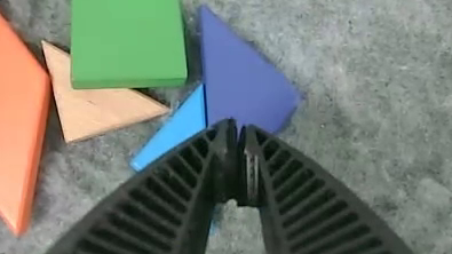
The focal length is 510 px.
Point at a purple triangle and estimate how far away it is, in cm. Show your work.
Position in the image: (246, 89)
Edges: (206, 107), (256, 50)
Size in the image = sqrt((256 - 206)^2 + (107 - 50)^2) = 76 px
Real size: about 2.6 cm
Depth = focal length * real size / size in the image = 510 * 2.6 / 76 = 17.4 cm
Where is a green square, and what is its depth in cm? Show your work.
Position in the image: (126, 23)
Edges: (71, 36), (183, 36)
Size in the image = 183 - 71 = 112 px
Real size: about 3.5 cm
Depth = focal length * real size / size in the image = 510 * 3.5 / 112 = 15.9 cm
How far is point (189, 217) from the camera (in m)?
0.098
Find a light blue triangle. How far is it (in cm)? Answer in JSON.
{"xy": [188, 120], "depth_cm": 16.8}
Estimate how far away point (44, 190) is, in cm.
16.2
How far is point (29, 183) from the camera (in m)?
0.154
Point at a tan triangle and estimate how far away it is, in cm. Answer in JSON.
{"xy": [90, 112], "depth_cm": 16.4}
